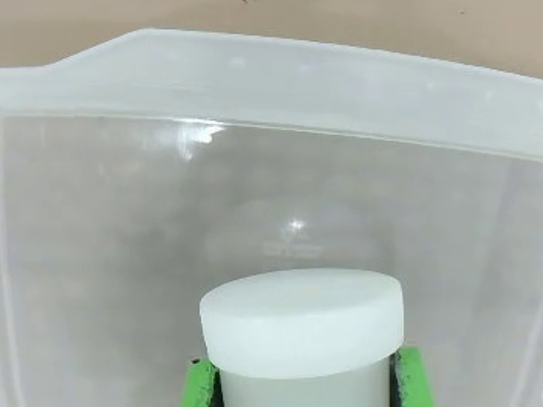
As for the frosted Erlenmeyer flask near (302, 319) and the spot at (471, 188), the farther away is the spot at (471, 188).
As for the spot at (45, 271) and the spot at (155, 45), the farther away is the spot at (45, 271).
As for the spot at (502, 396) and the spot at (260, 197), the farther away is the spot at (502, 396).
